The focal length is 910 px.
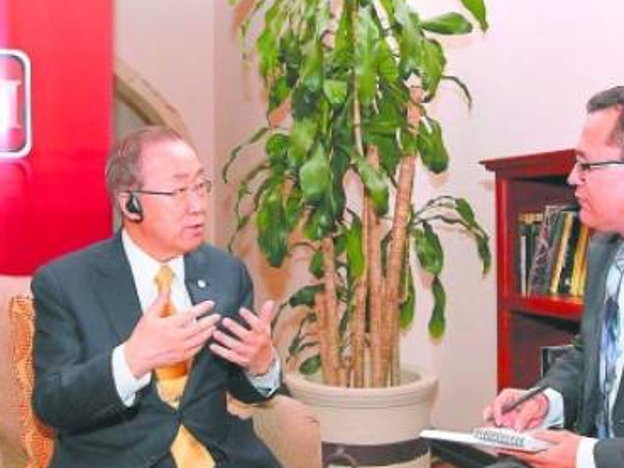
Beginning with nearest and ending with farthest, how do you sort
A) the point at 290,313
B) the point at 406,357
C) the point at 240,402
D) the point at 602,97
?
the point at 602,97, the point at 240,402, the point at 406,357, the point at 290,313

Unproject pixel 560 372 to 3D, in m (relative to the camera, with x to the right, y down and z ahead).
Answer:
(0.57, 0.32, 2.05)

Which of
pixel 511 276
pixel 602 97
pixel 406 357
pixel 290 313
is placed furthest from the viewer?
pixel 290 313

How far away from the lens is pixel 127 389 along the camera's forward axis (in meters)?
1.78

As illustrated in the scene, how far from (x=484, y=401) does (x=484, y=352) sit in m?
0.19

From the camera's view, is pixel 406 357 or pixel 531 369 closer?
pixel 531 369

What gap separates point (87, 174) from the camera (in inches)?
118

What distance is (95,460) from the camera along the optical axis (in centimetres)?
192

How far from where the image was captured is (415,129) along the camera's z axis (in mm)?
3135

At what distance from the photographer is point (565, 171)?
2.50 metres

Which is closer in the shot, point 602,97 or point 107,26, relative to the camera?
point 602,97

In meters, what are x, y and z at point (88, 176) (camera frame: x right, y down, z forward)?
(-0.73, -0.19, 3.00)

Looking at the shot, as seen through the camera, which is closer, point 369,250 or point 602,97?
point 602,97

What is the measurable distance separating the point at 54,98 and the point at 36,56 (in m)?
0.14

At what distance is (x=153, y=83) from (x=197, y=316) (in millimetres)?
4156

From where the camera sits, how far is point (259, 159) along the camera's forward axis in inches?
202

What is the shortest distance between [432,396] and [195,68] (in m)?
3.35

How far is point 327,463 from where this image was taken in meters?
3.13

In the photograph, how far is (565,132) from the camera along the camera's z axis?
3.06 meters

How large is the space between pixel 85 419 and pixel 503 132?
2087mm

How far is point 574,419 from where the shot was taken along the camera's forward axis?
2050 millimetres

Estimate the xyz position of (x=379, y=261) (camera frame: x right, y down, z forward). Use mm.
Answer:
(237, 95, 3160)

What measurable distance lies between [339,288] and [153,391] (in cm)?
148
